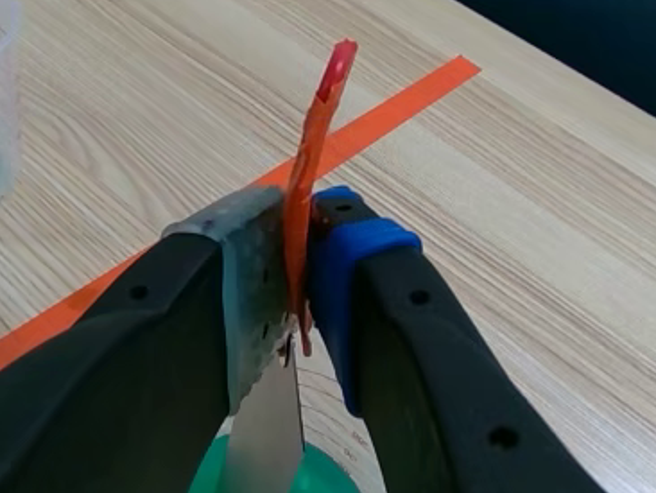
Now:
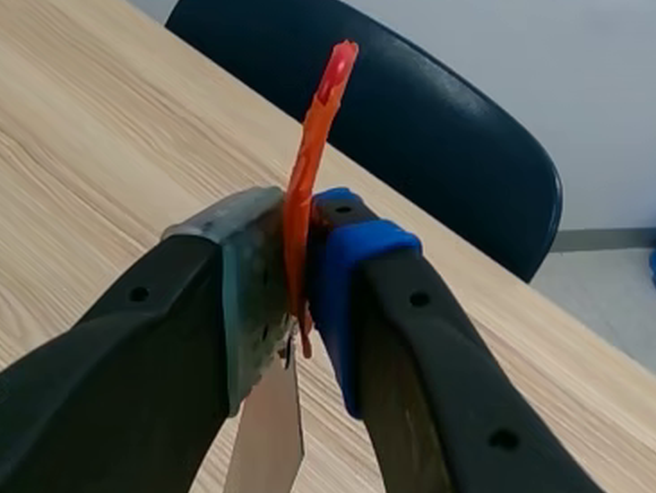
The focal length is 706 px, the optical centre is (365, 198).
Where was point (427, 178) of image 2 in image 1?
[559, 27]
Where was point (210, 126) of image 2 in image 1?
out of view
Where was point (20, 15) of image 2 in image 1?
out of view
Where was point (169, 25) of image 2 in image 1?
out of view
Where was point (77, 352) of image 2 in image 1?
on the gripper
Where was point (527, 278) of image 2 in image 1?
out of view
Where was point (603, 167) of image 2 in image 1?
out of view
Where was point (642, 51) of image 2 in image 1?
out of view
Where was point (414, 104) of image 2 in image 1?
out of view
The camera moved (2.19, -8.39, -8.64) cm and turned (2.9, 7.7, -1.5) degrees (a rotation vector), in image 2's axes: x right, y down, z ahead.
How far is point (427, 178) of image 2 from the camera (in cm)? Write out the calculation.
In image 1: (559, 27)
Lens distortion: small
Without the rotation = (559, 27) rotated by (-2.9, -7.7, 1.5) degrees = (462, 72)
Parallax in y = 72 - 178 = -106 px
Pixels from centre = 72 - 198 = -126 px
Depth = (focal length * move down - pixels from centre * move ahead) / parallax = (706 * (-8.39) - (-126) * (-8.64)) / (-106) = (-5923.34 - 1088.64) / (-106) = -7011.98 / (-106) = 66.2 cm
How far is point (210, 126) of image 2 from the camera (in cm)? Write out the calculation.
In image 1: out of view, so can't triangulate
Depth ~ 60.8 cm
